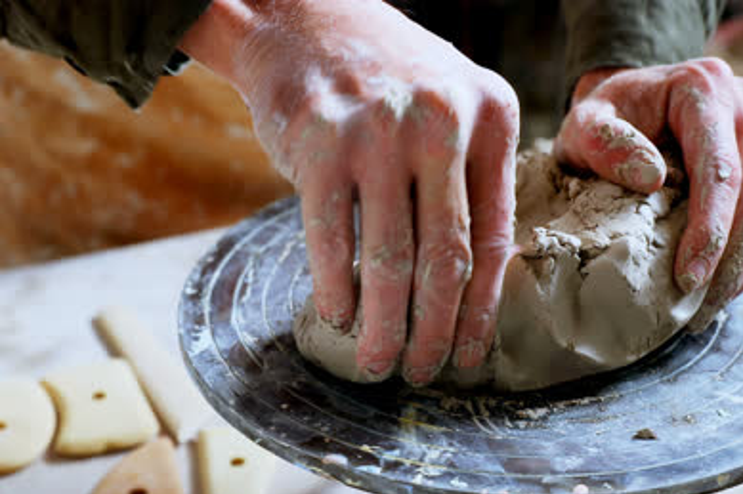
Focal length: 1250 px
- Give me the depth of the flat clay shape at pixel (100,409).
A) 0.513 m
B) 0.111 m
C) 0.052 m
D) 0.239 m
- A) 0.513 m
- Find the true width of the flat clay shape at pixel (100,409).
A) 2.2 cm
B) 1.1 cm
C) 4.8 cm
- C) 4.8 cm
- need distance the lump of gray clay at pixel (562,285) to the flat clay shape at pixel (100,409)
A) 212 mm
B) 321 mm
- A) 212 mm
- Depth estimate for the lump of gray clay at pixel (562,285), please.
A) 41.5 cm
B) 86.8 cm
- A) 41.5 cm
